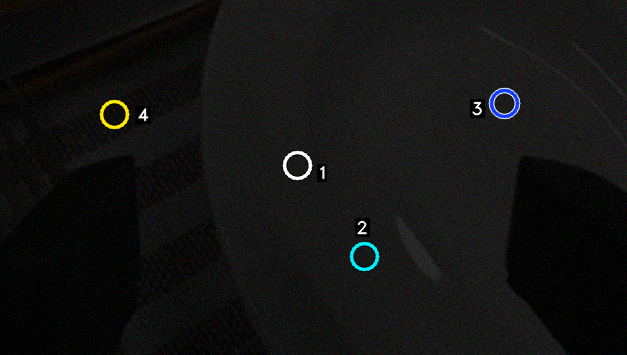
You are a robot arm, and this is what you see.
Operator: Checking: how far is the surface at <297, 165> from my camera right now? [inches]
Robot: approximately 5.8 inches
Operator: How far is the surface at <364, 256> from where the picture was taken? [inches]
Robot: approximately 6.3 inches
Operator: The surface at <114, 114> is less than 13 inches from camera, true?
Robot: yes
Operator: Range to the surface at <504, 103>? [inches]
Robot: approximately 8.1 inches
